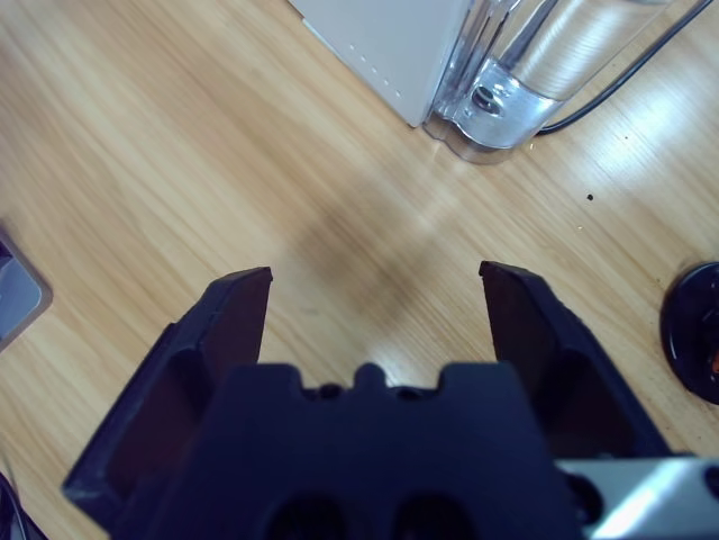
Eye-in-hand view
Operator: Quick one: depth of point column 516, row 45?
Robot: Around 0.164 m.
Operator: Out of point column 242, row 518 and point column 169, row 300, which is closer in?
Robot: point column 242, row 518
Operator: Tell me the distance from the camera to point column 79, row 325.
Robot: Estimated at 0.224 m.
Operator: Given 0.1 m, is point column 53, row 410 nearer the camera than that? True or false?
Robot: False.
Operator: Depth-wise, which is further back, point column 545, row 64 or point column 118, row 232?
Robot: Point column 118, row 232 is further away.
Operator: From point column 118, row 232, how far is point column 53, row 410?
Robot: ~0.126 m
